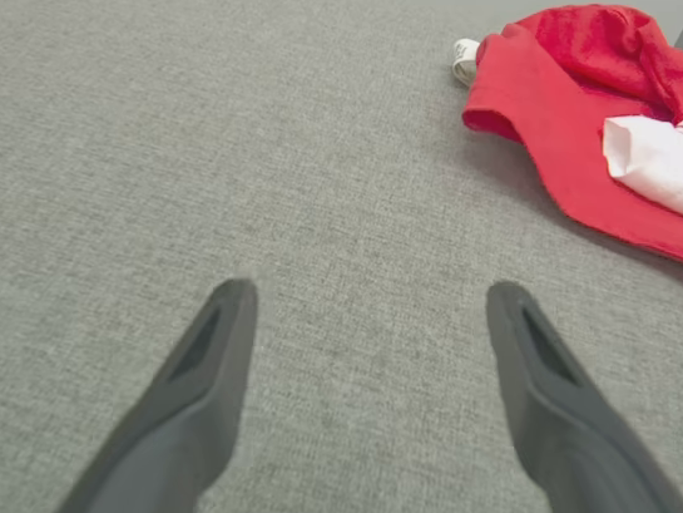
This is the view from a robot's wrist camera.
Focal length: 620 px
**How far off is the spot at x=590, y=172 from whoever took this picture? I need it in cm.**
approximately 24.1 cm

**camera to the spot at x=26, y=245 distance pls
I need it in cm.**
approximately 18.4 cm

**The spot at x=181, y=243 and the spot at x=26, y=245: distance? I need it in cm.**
approximately 4.3 cm

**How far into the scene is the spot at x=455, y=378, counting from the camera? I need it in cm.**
approximately 17.0 cm

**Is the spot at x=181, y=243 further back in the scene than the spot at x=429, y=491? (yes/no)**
yes

